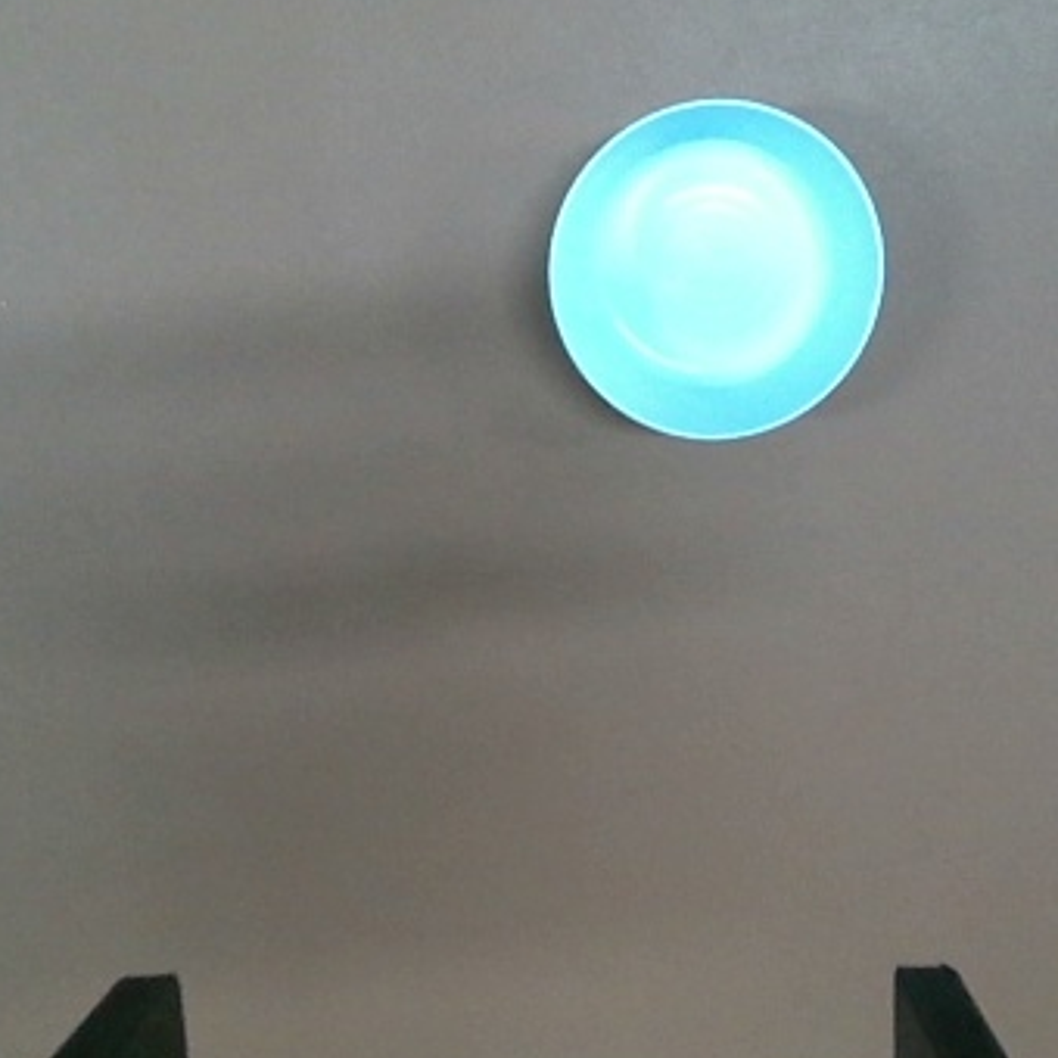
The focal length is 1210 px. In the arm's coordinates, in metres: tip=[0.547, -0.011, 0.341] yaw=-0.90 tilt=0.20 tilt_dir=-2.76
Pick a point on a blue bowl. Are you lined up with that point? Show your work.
Blue bowl: pixel (720, 238)
Going straight down, the gripper lands at: (631, 446)
Offset right in the picture ≈ 0.035 m
Offset up in the picture ≈ 0.082 m
Picture right, in the arm's axes = (cos(yaw), sin(yaw)) = (cos(-0.90), sin(-0.90)) = (0.622, -0.783)
Picture up, in the arm's axes = (-sin(yaw), cos(yaw)) = (0.783, 0.622)
Move = offset right × picture right + offset up × picture up = 0.035 × (0.622, -0.783) + 0.082 × (0.783, 0.622) = (0.086, 0.024) m
Target = tip + move = (0.547, -0.011) + (0.086, 0.024) = (0.633, 0.013) m
Length of the move = √(0.086² + 0.024²) = 0.089 m
Lined up (within 0.02 m)? 0.089 ≥ 0.02, so no
